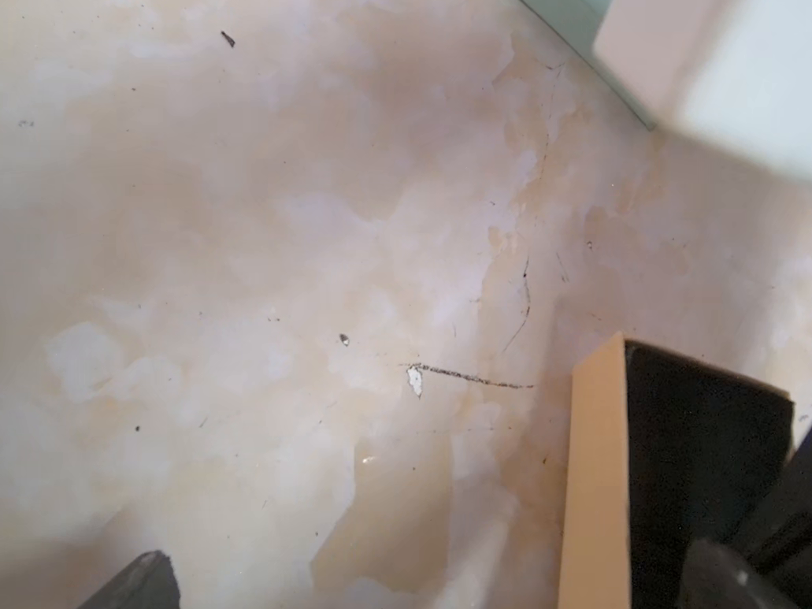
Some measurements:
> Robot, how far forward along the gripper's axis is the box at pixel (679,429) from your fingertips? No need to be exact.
About 3 centimeters along the axis.
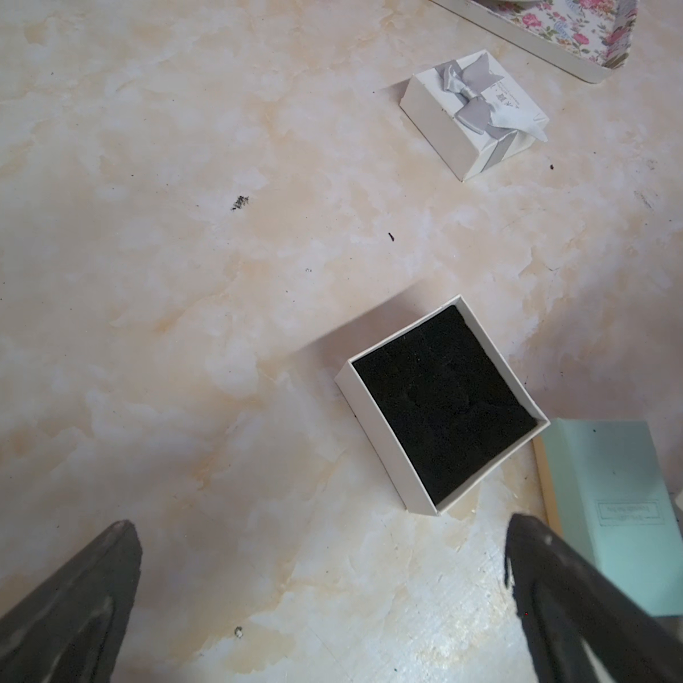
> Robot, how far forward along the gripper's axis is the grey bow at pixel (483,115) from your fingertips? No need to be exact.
About 23 centimeters along the axis.
